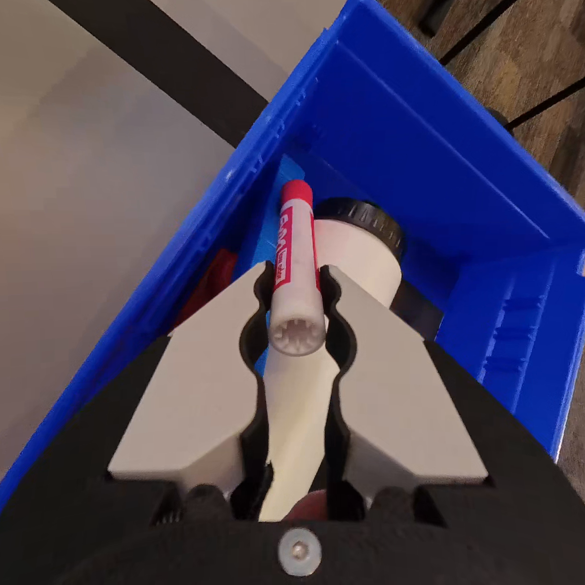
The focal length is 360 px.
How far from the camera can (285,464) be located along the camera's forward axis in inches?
6.18

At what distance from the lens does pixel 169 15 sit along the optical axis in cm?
24.9

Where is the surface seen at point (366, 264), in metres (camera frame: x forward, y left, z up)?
(0.190, -0.039, 0.014)

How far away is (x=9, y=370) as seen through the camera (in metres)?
0.186

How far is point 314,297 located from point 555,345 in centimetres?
18.0

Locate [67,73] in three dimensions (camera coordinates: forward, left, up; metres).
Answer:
(0.219, 0.133, 0.128)

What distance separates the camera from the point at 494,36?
1.588 metres

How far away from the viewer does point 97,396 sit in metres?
0.077

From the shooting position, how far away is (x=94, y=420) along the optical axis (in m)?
0.072

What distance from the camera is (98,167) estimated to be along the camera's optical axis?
0.714 ft

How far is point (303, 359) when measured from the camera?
171mm

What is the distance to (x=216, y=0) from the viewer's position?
264 millimetres

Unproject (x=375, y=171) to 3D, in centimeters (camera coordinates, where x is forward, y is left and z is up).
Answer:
(26.2, -6.0, 8.7)

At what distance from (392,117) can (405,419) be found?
20.3 centimetres
